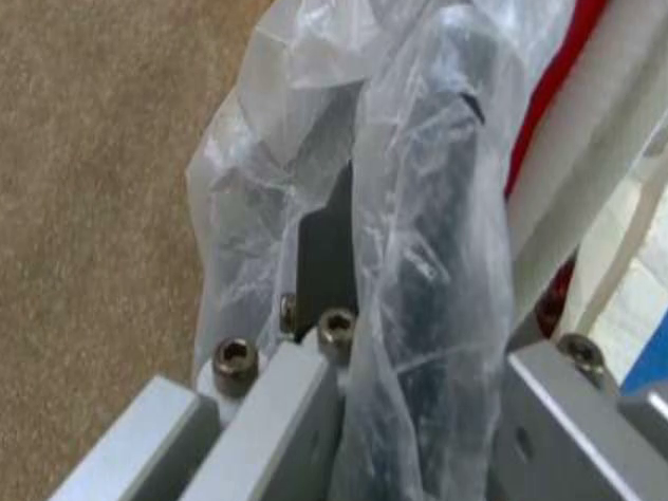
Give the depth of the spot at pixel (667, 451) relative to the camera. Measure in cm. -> Roughly 7.8 cm from the viewpoint.
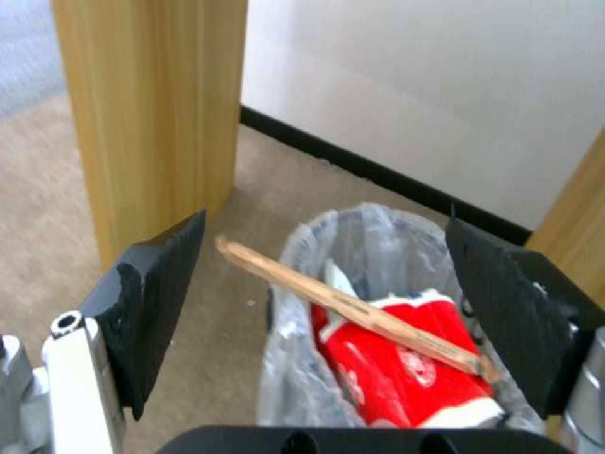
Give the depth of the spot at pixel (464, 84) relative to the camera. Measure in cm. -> Roughly 80.5 cm from the viewpoint.
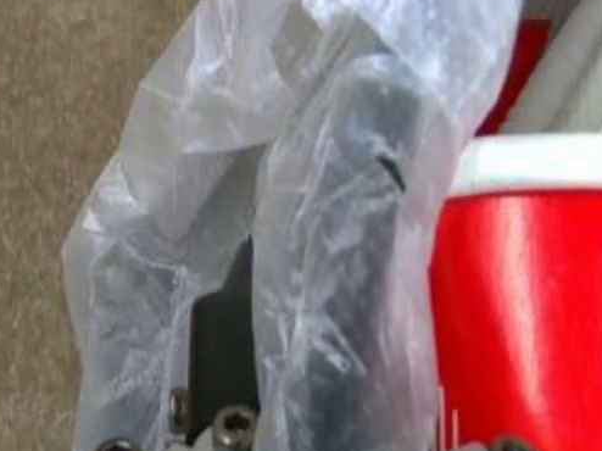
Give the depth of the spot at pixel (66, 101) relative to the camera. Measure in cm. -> Roughly 36.9 cm from the viewpoint.
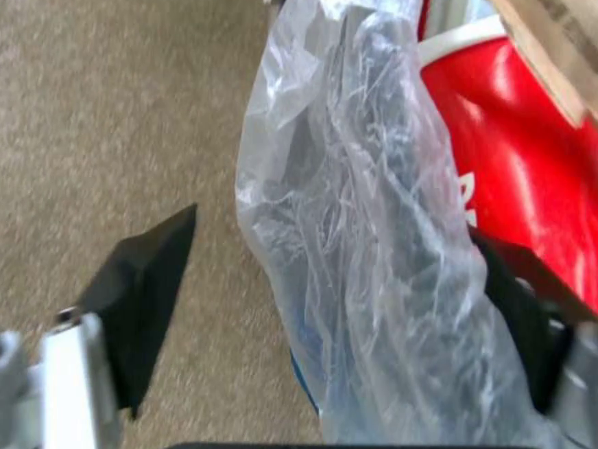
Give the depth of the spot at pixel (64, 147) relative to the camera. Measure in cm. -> Roughly 28.8 cm from the viewpoint.
